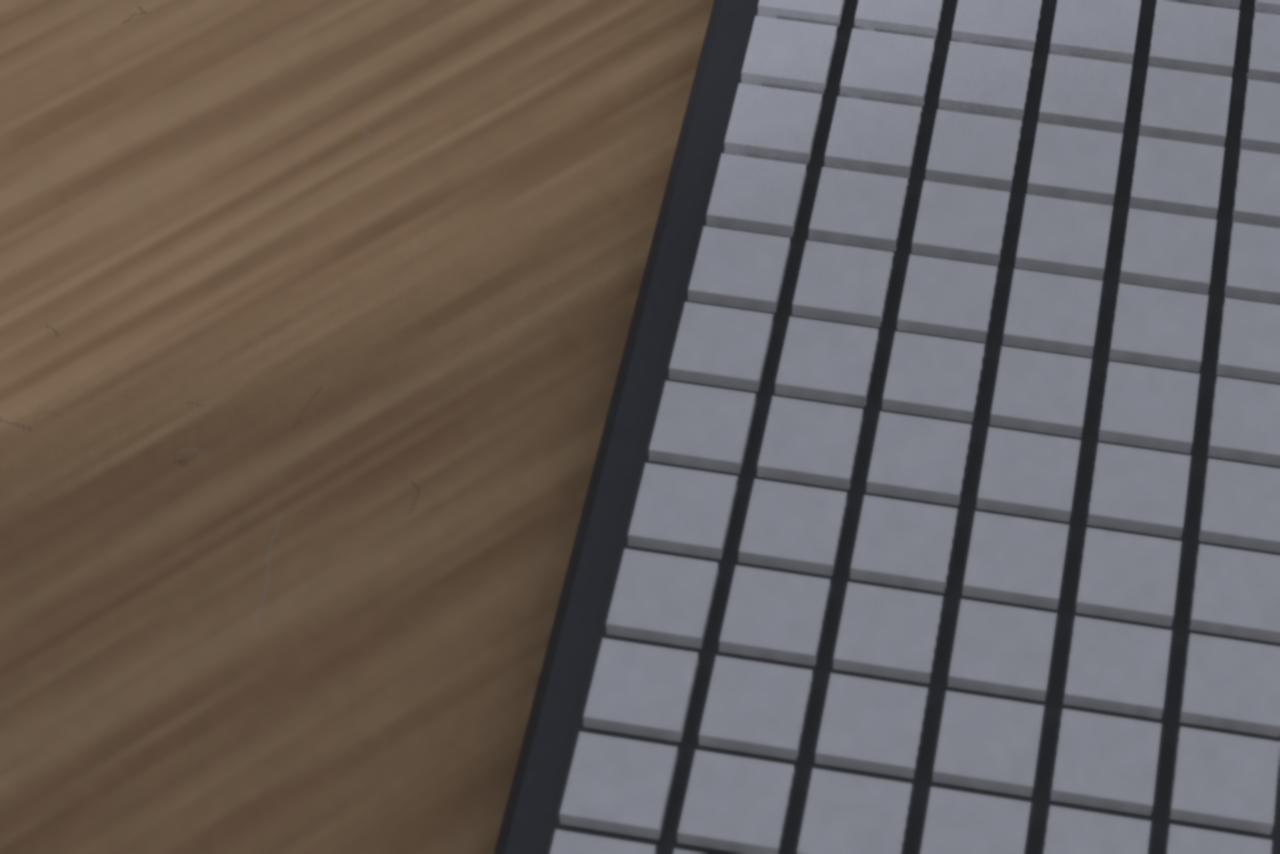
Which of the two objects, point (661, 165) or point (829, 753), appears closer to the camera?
point (829, 753)

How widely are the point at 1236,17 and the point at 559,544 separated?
0.175m

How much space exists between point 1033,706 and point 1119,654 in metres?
0.018

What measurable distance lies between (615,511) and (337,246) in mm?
93

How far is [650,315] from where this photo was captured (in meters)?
0.596

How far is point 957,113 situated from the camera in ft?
2.048

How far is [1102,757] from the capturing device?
530mm

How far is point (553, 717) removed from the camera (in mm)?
539

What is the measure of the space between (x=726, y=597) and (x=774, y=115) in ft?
0.367

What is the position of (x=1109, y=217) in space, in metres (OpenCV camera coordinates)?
(0.086, -0.038, 0.607)

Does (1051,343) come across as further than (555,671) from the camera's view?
Yes

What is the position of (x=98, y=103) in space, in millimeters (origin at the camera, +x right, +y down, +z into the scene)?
(-106, -64, 651)

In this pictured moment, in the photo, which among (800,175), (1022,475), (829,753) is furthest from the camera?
(800,175)

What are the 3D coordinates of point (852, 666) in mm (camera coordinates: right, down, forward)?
(35, 39, 544)

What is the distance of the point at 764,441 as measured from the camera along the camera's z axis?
573mm

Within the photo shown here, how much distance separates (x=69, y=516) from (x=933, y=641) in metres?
0.155

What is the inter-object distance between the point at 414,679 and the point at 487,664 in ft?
0.042

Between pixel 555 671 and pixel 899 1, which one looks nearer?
pixel 555 671

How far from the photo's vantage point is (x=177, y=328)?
24.11 inches

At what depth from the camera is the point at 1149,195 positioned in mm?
610

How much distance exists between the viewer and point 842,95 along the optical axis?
63.1 centimetres

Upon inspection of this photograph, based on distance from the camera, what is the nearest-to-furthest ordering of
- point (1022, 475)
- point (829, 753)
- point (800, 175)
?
1. point (829, 753)
2. point (1022, 475)
3. point (800, 175)

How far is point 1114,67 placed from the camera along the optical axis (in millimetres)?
632
